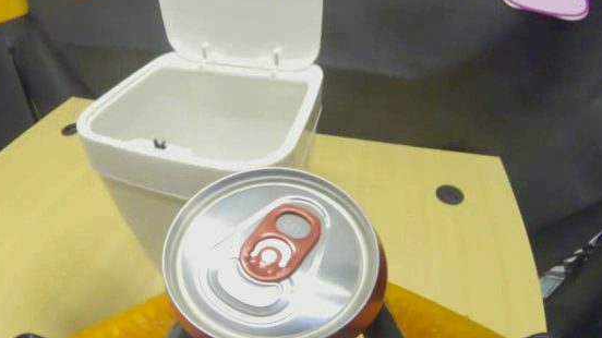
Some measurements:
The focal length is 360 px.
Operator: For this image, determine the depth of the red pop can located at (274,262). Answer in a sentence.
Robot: The image puts the red pop can located at (274,262) at a depth of 9.8 cm.
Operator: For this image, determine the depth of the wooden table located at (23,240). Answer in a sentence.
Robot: The image puts the wooden table located at (23,240) at a depth of 45.3 cm.
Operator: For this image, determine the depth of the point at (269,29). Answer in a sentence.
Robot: The image puts the point at (269,29) at a depth of 34.6 cm.
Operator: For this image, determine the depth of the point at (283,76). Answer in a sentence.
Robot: The image puts the point at (283,76) at a depth of 37.5 cm.
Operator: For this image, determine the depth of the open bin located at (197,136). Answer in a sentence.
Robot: The image puts the open bin located at (197,136) at a depth of 47.0 cm.
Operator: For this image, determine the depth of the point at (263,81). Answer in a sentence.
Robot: The image puts the point at (263,81) at a depth of 38.5 cm.
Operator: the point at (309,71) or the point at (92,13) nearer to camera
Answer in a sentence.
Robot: Depth-wise, of the point at (309,71) and the point at (92,13), the nearer is the point at (309,71).
